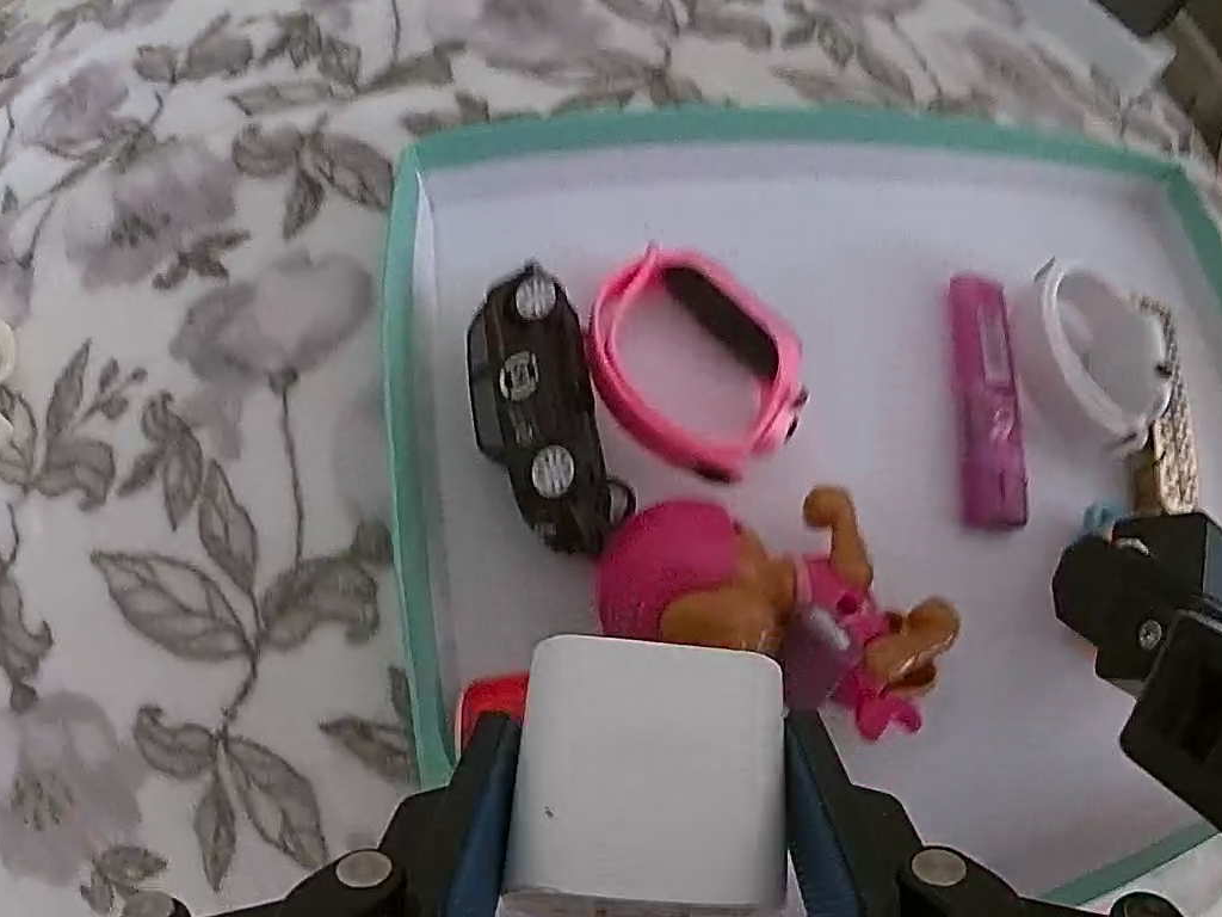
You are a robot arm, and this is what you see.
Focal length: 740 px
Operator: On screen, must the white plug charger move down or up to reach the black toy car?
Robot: up
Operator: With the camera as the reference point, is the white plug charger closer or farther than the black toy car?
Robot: closer
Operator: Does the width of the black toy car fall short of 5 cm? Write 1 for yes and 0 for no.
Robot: 1
